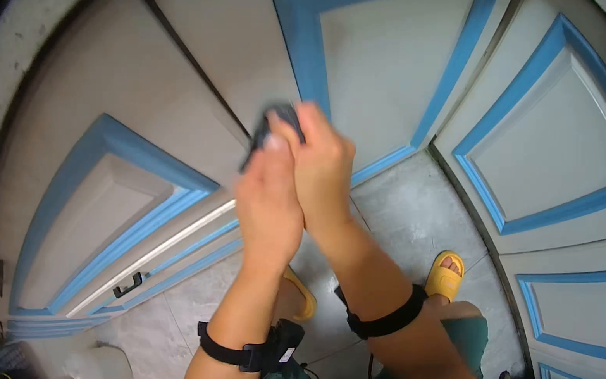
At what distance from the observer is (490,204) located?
0.457 m

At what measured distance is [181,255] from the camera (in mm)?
413

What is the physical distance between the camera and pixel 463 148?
1.604ft

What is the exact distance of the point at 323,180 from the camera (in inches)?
7.70

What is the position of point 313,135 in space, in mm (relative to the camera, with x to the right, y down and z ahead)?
(8, -44, 191)

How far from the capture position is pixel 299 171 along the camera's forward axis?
197mm

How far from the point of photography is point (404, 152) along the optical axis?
0.542m

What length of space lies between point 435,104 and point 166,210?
0.458 meters

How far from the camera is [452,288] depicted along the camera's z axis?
542mm

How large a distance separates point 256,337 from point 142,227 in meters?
0.193

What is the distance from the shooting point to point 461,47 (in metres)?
0.231

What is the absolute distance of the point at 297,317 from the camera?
613 mm

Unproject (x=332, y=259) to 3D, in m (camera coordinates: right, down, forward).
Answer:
(0.027, 0.064, 0.211)

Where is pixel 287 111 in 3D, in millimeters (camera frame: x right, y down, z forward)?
(-13, -65, 191)
